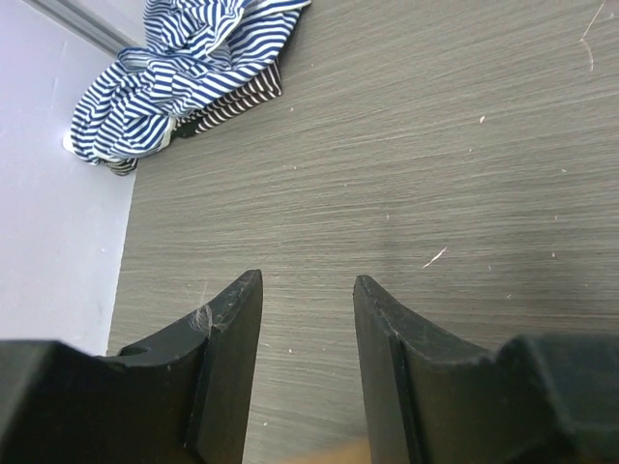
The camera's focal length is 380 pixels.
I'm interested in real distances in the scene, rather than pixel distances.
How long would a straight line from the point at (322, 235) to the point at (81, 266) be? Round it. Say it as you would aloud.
fifteen inches
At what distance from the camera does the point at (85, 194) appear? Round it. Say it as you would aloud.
twenty-two inches
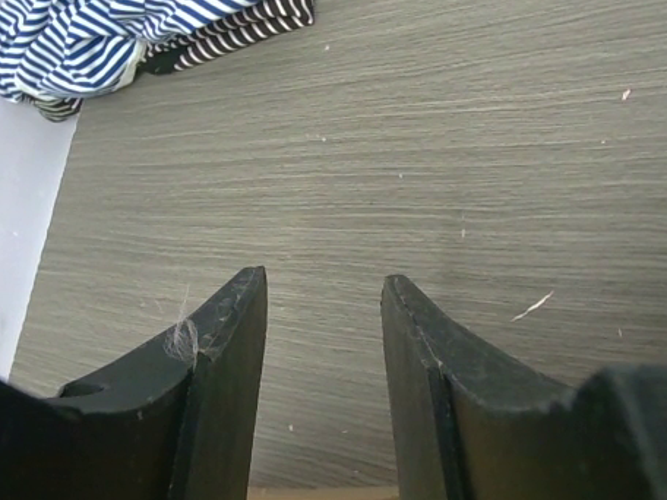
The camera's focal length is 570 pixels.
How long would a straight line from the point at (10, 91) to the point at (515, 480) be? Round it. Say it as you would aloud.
twenty-three inches
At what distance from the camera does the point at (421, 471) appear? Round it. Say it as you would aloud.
four inches
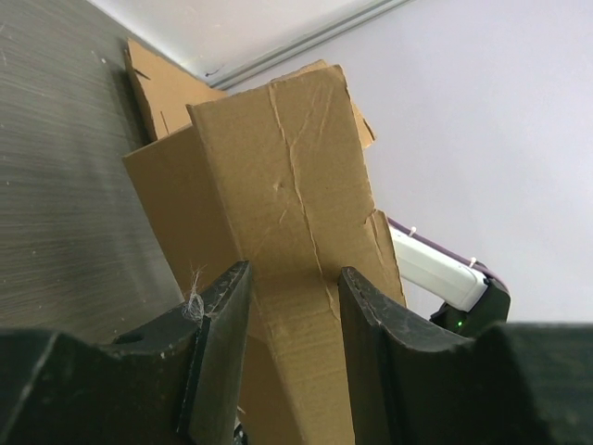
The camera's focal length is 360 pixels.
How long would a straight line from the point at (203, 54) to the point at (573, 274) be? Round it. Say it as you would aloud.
thirty-eight inches
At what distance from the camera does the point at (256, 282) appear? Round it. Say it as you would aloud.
six inches
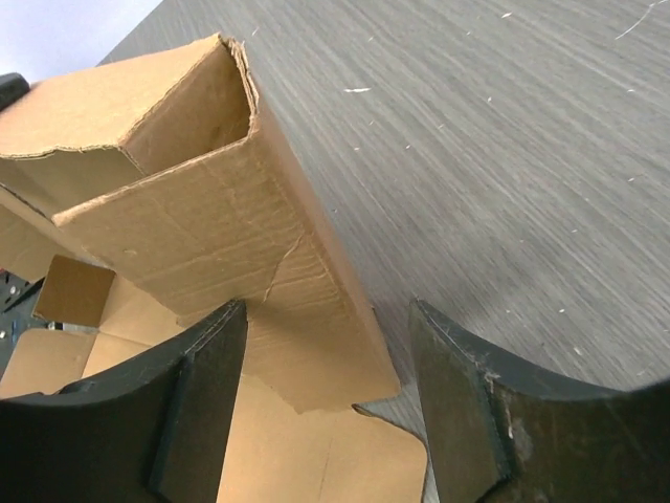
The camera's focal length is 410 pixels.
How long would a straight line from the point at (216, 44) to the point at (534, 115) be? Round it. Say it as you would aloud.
eight inches
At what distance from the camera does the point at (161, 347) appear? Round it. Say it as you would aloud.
four inches
